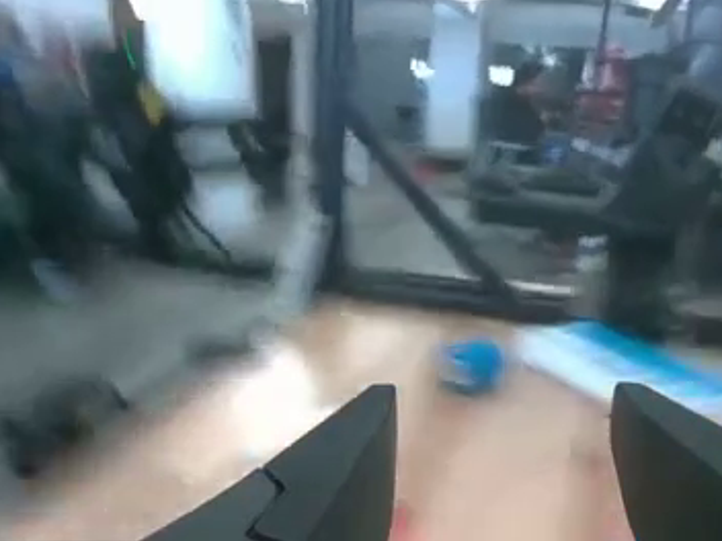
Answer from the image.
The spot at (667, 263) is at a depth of 69.8 centimeters.
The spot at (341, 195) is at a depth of 80.7 centimeters.
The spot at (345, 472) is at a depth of 7.3 centimeters.
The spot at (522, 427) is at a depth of 51.8 centimeters.
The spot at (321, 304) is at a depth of 81.3 centimeters.
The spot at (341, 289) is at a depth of 84.3 centimeters.
